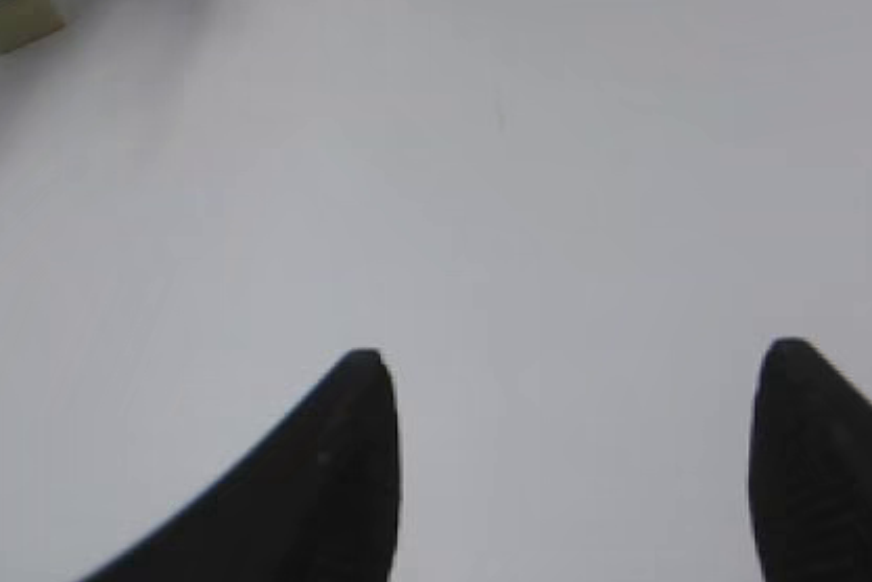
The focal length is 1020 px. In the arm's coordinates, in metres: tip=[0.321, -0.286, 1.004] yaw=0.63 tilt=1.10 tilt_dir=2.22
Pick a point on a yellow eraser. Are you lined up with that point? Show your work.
Yellow eraser: at (26, 17)
Where the gripper would land, going straight down: below the picture
Gap right in the picture ≈ -0.254 m
Gap up in the picture ≈ 0.312 m
Picture right, in the arm's axes = (cos(yaw), sin(yaw)) = (cos(0.63), sin(0.63)) = (0.808, 0.589)
Picture up, in the arm's axes = (-sin(yaw), cos(yaw)) = (-0.589, 0.808)
Move = gap right × picture right + gap up × picture up = -0.254 × (0.808, 0.589) + 0.312 × (-0.589, 0.808) = (-0.389, 0.102) m
Target = tip + move = (0.321, -0.286) + (-0.389, 0.102) = (-0.068, -0.184) m
Length of the move = √((-0.389)² + 0.102²) = 0.402 m
Lined up (within 0.02 m)? 0.402 ≥ 0.02, so no
